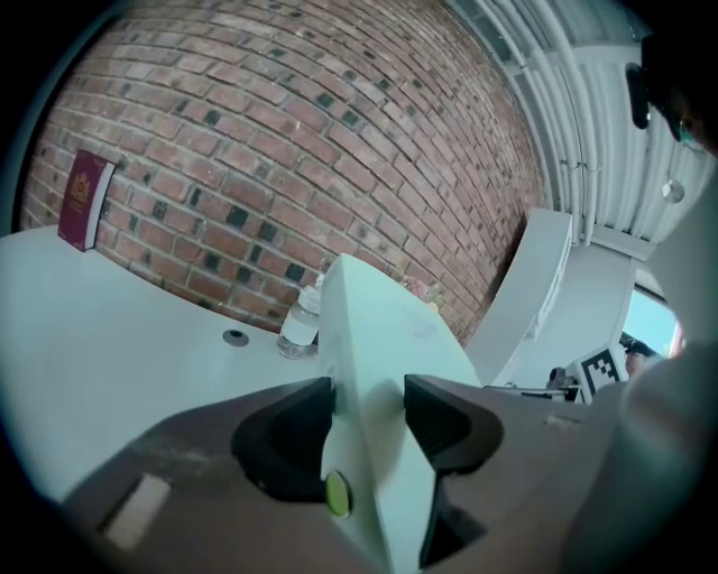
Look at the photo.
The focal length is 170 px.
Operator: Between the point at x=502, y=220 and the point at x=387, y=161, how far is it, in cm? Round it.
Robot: 73 cm
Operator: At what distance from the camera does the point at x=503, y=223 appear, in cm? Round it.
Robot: 72 cm
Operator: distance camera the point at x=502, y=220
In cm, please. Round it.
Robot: 70 cm
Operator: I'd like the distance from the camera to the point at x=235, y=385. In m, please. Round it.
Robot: 0.22 m
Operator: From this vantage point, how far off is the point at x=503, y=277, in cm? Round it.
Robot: 91 cm
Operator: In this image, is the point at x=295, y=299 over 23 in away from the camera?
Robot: no
